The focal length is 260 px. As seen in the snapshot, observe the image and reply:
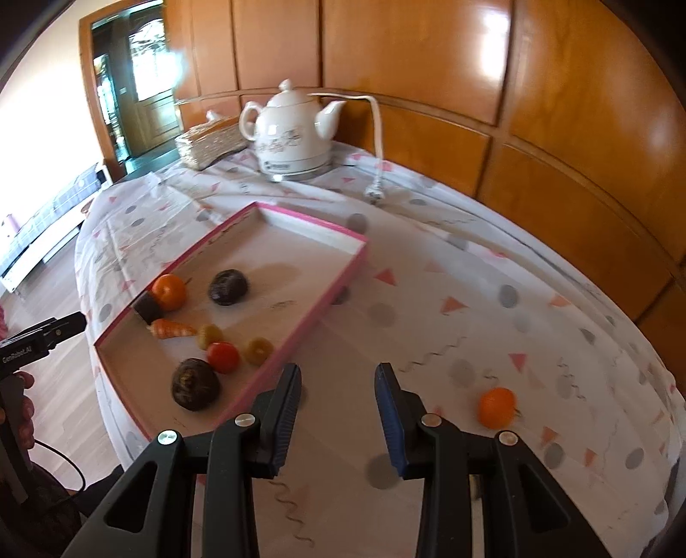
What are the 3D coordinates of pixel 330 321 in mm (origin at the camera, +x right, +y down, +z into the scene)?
(-7, 22, 263)

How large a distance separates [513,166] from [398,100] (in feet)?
0.75

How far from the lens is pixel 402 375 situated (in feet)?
0.75

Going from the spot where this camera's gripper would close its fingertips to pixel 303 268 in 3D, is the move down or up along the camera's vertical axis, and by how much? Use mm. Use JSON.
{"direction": "up", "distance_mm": 72}

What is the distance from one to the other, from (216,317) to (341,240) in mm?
170

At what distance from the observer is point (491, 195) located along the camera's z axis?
0.36 m

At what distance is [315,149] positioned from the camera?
1.395 feet

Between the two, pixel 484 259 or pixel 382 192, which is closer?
pixel 484 259

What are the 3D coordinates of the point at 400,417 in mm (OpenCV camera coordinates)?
(20, 38, 78)

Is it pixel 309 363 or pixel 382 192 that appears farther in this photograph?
pixel 382 192

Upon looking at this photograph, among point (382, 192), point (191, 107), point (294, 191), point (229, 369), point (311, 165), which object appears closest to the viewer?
point (229, 369)

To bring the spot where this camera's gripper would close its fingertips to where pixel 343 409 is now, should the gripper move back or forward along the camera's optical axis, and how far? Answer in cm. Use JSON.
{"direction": "forward", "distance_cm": 8.0}

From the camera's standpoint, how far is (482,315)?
10.72 inches

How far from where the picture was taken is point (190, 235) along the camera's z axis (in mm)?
362

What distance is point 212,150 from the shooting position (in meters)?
0.54

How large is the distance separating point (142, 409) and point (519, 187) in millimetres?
565

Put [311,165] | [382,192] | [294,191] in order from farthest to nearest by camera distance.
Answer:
[311,165], [294,191], [382,192]

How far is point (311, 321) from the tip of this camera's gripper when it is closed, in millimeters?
118

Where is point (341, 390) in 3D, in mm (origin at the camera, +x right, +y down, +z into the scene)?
(3, 79, 220)

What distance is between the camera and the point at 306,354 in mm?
240

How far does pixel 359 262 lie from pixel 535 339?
237 mm

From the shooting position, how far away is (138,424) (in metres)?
0.15

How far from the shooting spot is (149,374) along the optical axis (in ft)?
0.70

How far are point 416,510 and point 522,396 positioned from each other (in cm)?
15.7

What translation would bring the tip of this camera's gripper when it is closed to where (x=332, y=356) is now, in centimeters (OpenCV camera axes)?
(-0.6, 1.6, 11.1)

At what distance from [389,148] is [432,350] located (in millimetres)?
390

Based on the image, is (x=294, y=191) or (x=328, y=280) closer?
(x=328, y=280)
